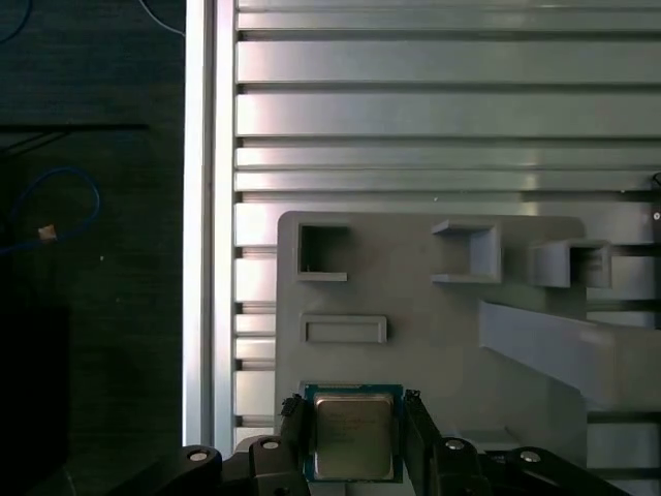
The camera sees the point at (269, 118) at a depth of 0.295 m.
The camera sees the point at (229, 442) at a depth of 0.286 m.
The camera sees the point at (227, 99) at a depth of 0.294 m.
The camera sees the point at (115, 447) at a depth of 1.104 m.
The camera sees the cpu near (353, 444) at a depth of 0.146 m.
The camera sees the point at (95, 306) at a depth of 1.122 m.
